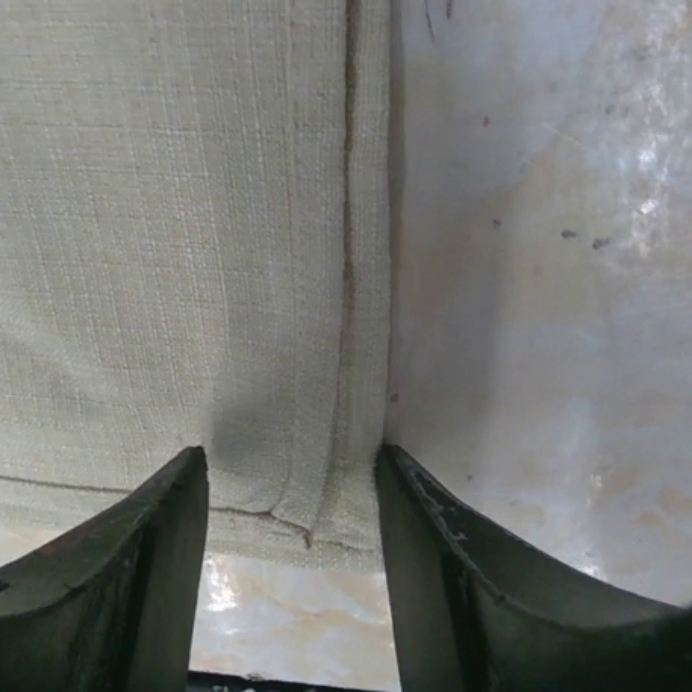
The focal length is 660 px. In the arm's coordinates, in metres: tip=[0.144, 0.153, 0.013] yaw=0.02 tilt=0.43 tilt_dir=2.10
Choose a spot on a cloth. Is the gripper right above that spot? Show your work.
Cloth: pixel (31, 276)
Spot straight below the gripper: (297, 449)
Error right in the image ≈ -0.060 m
Error up in the image ≈ 0.038 m
Image right, in the arm's axes = (cos(yaw), sin(yaw)) = (cos(0.02), sin(0.02)) = (1.000, 0.020)
Image up, in the arm's axes = (-sin(yaw), cos(yaw)) = (-0.020, 1.000)
Move = error right × image right + error up × image up = -0.060 × (1.000, 0.020) + 0.038 × (-0.020, 1.000) = (-0.061, 0.037) m
New position = tip + move = (0.144, 0.153) + (-0.061, 0.037) = (0.083, 0.190) m
Length of the move = √((-0.061)² + 0.037²) = 0.071 m
Lined up (within 0.02 m)? 0.071 ≥ 0.02, so no
